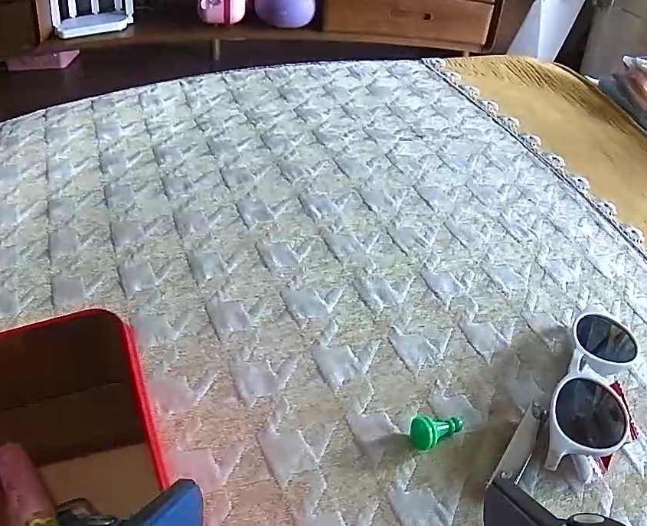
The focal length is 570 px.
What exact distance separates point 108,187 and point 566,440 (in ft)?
1.130

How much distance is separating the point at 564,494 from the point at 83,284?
29.1 centimetres

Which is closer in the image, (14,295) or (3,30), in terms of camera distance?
(14,295)

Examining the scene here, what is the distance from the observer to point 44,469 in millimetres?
228

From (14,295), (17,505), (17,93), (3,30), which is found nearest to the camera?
(17,505)

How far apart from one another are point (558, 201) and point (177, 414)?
33.1 centimetres

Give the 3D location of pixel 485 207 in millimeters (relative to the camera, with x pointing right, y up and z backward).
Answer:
(118, 43, -412)

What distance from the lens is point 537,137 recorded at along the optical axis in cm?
51.1

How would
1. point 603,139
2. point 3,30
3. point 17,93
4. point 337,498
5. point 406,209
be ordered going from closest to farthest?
point 337,498 → point 406,209 → point 603,139 → point 3,30 → point 17,93

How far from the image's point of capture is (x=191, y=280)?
0.333 metres

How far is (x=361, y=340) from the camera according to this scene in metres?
0.306

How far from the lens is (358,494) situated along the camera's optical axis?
0.238 m

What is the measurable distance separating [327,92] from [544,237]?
9.99 inches

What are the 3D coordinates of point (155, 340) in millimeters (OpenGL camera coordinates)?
(-90, -40, -297)

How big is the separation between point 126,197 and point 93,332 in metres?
0.182

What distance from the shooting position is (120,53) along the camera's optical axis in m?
1.795

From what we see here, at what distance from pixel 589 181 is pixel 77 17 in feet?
5.436

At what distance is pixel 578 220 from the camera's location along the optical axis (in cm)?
41.5

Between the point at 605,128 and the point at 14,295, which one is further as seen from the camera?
the point at 605,128

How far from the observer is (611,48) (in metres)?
1.621

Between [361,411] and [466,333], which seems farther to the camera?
[466,333]

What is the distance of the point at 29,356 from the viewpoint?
0.742 feet

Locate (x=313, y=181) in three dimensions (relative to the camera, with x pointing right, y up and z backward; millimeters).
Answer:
(-7, 59, -416)
